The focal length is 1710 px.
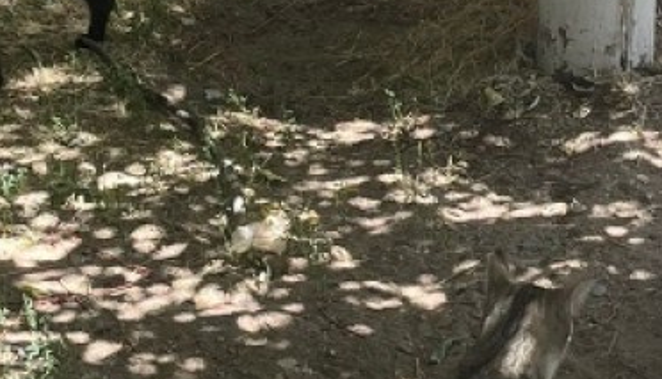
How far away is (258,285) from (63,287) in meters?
0.63

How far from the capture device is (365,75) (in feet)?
22.4

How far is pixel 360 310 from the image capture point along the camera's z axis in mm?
5303

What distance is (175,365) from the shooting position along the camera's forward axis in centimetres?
508

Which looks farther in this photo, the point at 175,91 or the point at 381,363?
the point at 175,91

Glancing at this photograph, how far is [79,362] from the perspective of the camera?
5107 mm

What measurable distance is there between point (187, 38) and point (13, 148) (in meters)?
1.05

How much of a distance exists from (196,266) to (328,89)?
4.57ft

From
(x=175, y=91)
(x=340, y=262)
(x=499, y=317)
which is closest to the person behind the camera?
(x=499, y=317)

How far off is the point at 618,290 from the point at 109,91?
2440 millimetres

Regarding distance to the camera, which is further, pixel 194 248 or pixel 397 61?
pixel 397 61

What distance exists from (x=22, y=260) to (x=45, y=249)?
9cm

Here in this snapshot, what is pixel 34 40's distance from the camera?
24.0 ft

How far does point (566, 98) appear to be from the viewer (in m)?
6.41

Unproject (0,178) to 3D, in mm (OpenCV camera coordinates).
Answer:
(-1157, -36, 6113)

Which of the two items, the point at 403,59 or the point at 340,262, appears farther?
the point at 403,59

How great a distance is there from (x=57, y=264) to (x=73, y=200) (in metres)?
0.44

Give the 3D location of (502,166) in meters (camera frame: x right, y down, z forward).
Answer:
(0.61, -0.08, 6.10)

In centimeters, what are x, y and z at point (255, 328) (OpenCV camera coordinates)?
(-23, 42, 523)

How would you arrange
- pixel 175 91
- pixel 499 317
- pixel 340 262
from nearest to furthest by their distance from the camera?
pixel 499 317, pixel 340 262, pixel 175 91

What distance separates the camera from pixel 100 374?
199 inches

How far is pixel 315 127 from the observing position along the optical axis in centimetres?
648

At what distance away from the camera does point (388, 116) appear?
257 inches
